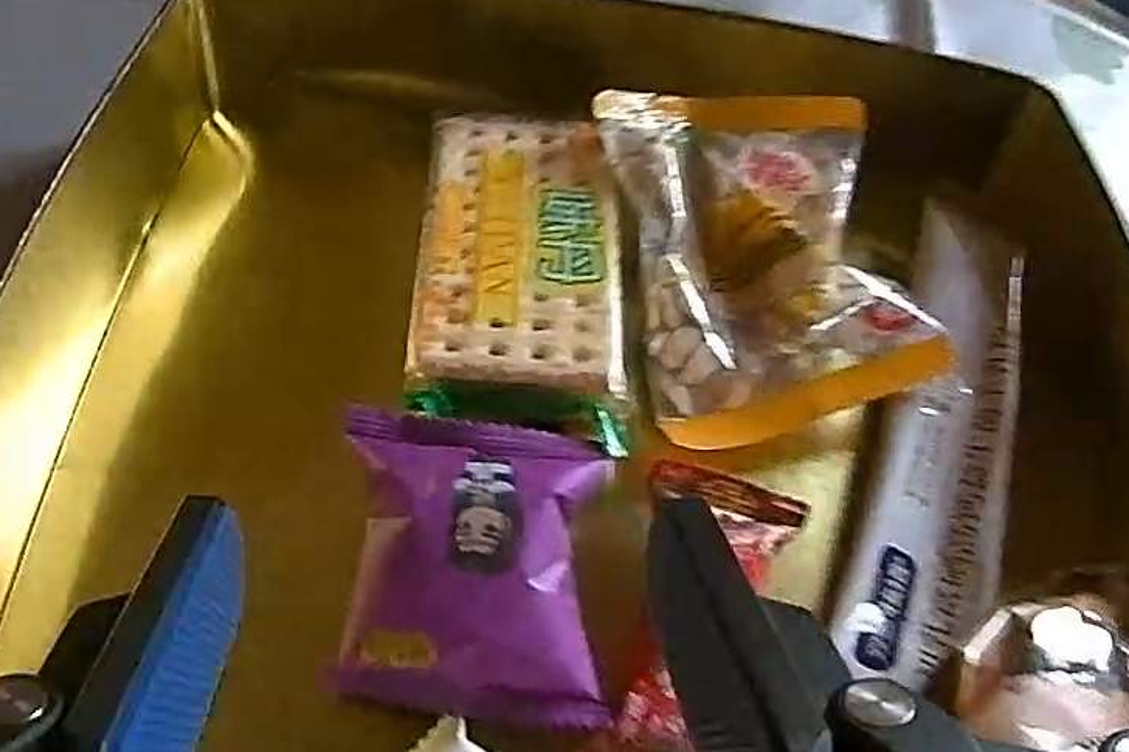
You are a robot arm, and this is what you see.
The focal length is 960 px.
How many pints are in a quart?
There are two pints in a quart.
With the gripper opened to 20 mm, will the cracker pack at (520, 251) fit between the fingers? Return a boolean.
false
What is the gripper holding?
The gripper doesn't appear to be holding anything.
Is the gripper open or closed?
It's open.
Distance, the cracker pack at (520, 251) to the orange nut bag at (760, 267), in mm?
61
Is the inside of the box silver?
No, the inside of the box is gold.
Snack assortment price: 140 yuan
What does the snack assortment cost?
The snack assortment costs 140 yuan.
